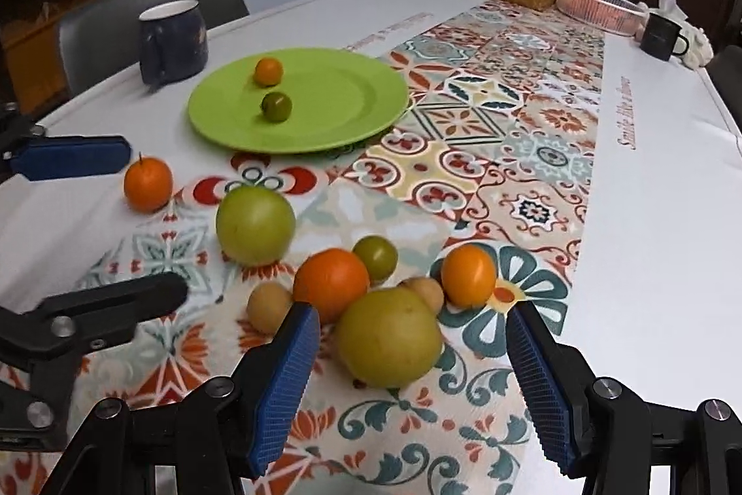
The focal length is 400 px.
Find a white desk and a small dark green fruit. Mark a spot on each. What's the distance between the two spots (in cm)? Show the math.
White desk: pixel (688, 222), depth: about 32.6 cm
Small dark green fruit: pixel (376, 256), depth: about 22.9 cm
Gap in the image plane: about 28.9 cm
Depth gap = 32.6 - 22.9 = 9.7 cm
Total distance = sqrt(gap in the image plane^2 + depth gap^2) = sqrt(28.9^2 + 9.7^2) = 30.5 cm
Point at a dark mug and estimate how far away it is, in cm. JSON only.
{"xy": [172, 42], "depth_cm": 37.8}
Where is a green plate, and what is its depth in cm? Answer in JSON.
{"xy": [342, 124], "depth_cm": 35.8}
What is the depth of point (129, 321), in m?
0.098
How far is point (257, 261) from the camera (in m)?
0.219
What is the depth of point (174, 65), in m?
0.396
